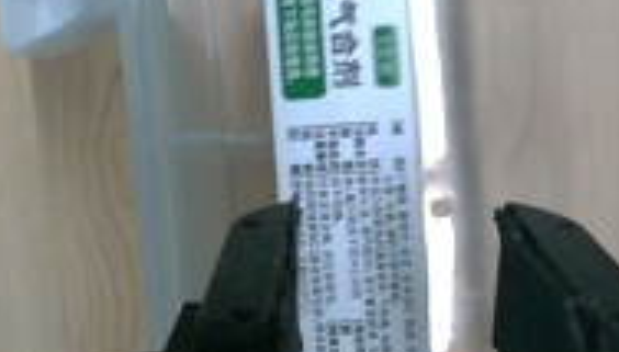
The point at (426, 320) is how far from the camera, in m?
0.136 m
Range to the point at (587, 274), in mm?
81 mm
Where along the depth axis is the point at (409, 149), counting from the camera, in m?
0.137 m
